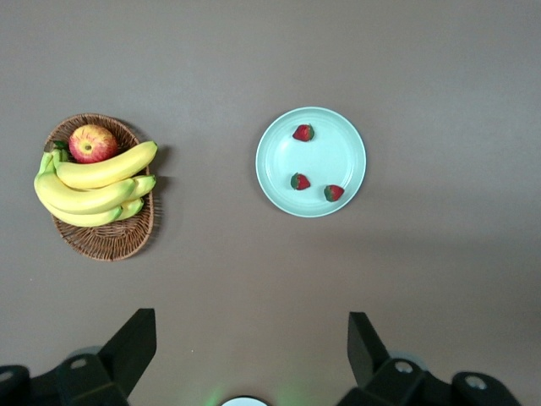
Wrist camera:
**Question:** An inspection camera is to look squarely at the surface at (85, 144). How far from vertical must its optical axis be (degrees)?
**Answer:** About 9 degrees

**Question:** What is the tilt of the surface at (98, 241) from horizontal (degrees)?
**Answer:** About 27 degrees

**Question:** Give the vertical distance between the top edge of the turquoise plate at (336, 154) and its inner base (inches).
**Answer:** About 0.7 inches

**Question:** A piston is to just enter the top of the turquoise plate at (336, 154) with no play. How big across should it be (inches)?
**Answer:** About 7.4 inches

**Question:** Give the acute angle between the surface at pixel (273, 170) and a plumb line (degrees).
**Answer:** About 70 degrees

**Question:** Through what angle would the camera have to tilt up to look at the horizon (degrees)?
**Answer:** About 79 degrees

